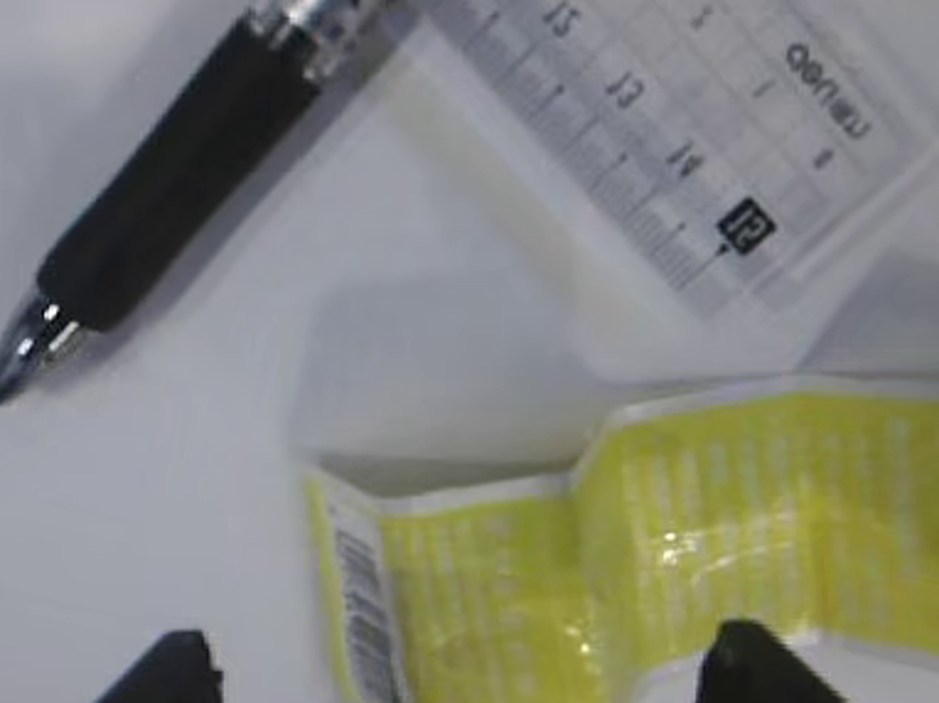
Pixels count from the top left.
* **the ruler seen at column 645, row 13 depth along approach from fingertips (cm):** 3.3
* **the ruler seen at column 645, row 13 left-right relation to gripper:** right
